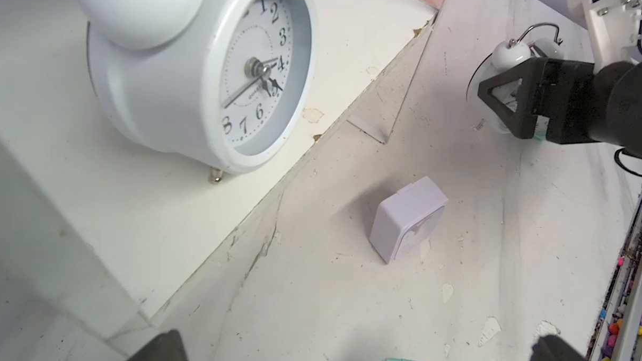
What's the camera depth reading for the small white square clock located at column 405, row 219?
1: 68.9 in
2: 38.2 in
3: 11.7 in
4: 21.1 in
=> 3: 11.7 in
